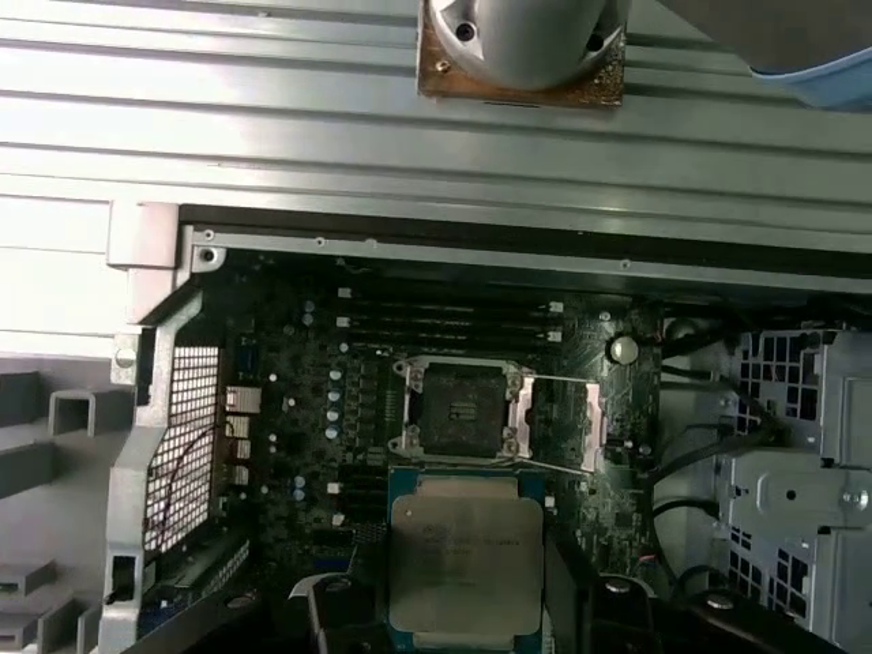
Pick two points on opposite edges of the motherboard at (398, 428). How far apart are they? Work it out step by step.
Physical size ≈ 29.9 cm
Edges: (226, 420), (653, 442)
Size in the image = √((653 − 226)² + (442 − 420)²) = 428 px
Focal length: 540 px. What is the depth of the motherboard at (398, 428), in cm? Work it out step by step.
Distance from the camera = focal length × physical size ÷ size in the image = 540 × 29.9 ÷ 428 = 37.7 cm
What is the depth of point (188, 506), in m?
0.314
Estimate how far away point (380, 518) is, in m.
0.374
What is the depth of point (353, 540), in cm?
38.0
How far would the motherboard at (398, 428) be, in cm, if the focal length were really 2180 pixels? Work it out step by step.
Distance from the camera = focal length × physical size ÷ size in the image = 2180 × 29.9 ÷ 428 = 152.3 cm
